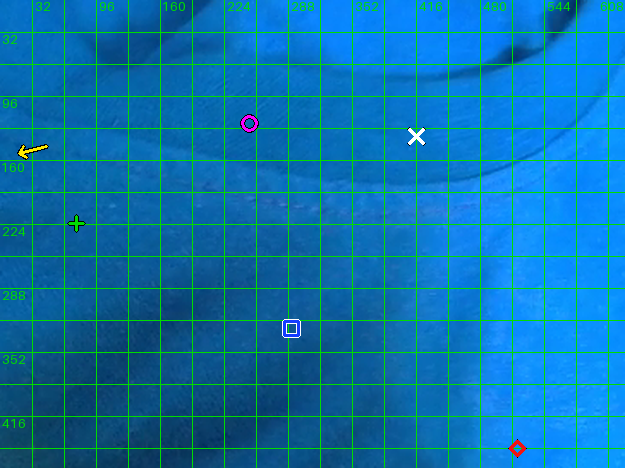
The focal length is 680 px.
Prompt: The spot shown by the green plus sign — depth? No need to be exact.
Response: Roughly 0.10m from the viewpoint.

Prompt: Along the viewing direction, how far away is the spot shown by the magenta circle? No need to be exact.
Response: Maybe 0.11m.

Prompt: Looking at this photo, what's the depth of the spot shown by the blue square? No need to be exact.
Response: The depth is 0.10m.

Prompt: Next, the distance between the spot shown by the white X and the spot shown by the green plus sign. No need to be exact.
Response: That's roughly 0.06m.

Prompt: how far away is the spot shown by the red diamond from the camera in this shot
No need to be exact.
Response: About 0.12m from the camera.

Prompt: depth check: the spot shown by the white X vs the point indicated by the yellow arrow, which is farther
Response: The spot shown by the white X is further.

